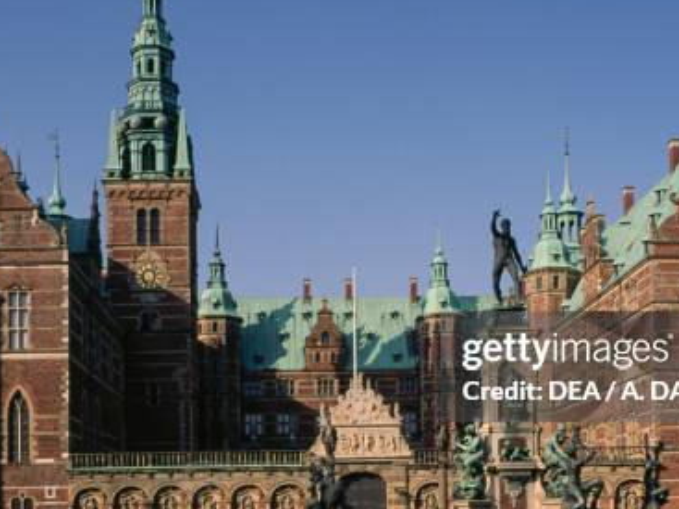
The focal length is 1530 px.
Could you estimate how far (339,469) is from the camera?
73.4m

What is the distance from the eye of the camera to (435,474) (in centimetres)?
7092

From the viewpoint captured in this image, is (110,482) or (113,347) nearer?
(110,482)

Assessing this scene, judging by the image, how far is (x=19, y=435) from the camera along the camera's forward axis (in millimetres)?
61597

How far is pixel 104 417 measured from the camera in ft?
247

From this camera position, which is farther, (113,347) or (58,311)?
(113,347)

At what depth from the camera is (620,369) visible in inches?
2719

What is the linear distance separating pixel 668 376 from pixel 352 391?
18762 mm

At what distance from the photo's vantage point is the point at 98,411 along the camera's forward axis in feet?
238

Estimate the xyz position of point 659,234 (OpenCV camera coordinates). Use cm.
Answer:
(1335, -85, 6369)

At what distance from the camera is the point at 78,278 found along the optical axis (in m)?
65.6

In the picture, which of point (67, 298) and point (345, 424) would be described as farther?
point (345, 424)

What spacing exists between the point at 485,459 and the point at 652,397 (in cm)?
2994

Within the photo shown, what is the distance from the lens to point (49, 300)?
202ft

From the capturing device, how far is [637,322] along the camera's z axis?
65.5 metres

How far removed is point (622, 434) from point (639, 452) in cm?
444

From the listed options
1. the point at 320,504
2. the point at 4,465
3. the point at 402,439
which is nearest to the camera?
the point at 320,504

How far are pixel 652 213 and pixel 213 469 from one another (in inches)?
903

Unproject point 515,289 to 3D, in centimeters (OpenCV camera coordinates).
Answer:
(425, 85, 3692)

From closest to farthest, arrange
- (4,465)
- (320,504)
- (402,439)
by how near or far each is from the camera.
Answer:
(320,504)
(4,465)
(402,439)

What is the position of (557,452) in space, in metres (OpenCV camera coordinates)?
(4.49, 4.07, 31.42)

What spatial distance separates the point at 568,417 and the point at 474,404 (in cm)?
546

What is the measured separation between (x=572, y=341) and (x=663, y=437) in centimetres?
1129
